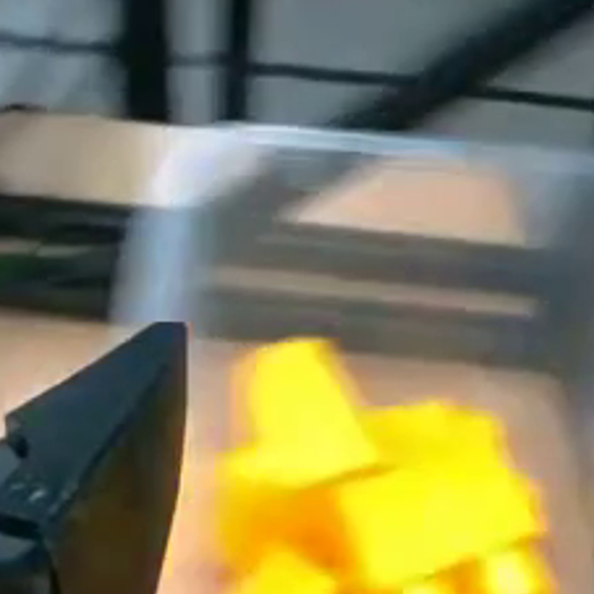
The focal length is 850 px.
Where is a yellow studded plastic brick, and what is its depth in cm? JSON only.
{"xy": [427, 516], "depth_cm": 26.4}
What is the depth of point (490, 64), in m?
0.357
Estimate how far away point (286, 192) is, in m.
0.354
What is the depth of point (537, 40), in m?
0.350
